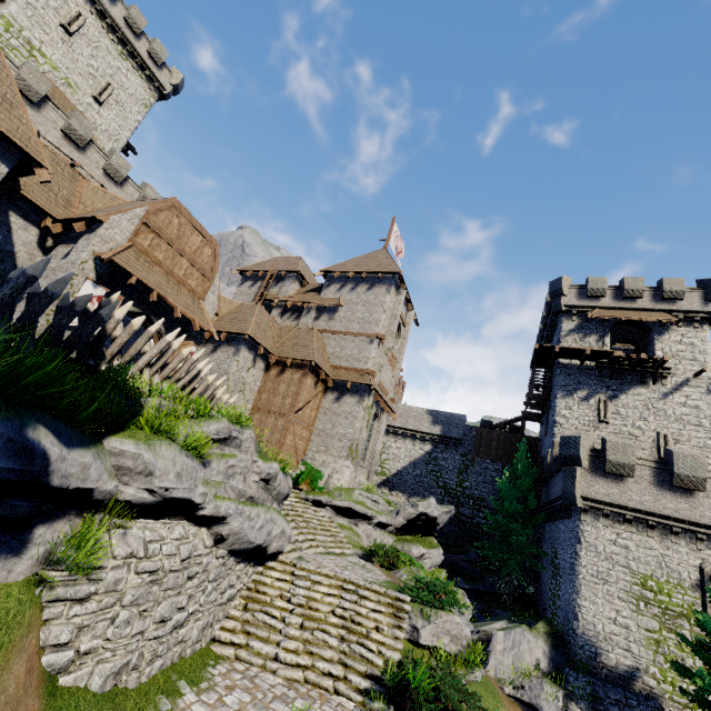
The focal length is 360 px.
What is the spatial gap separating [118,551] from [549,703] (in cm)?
2056

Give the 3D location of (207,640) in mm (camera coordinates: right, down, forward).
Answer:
(-3755, 7214, 9000)

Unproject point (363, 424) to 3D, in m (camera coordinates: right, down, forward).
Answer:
(0.55, 4.60, 23.56)

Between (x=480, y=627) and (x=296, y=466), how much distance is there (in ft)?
46.8

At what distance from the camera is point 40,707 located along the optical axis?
495 cm

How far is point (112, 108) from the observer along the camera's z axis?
104 feet

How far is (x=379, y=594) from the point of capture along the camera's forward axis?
11836 mm

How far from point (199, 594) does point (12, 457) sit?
21.0 ft

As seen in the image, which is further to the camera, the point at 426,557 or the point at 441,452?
the point at 441,452

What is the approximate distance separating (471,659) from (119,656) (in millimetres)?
9758

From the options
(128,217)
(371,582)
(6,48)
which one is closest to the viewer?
(371,582)

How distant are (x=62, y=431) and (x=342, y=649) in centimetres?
929

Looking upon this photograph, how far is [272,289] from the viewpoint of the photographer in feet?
102

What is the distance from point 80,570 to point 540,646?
2218 cm

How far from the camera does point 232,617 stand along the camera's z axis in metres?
9.95

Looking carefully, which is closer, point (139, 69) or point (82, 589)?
point (82, 589)

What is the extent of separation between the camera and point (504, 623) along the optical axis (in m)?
20.6

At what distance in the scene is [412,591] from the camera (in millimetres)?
12648

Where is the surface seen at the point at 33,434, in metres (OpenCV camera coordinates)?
(-3.83, 0.95, 4.23)

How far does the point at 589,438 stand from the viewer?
21.0 meters

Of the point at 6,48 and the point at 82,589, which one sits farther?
the point at 6,48

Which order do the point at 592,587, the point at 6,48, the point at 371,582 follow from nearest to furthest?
1. the point at 371,582
2. the point at 592,587
3. the point at 6,48

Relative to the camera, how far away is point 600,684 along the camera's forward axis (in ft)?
54.7
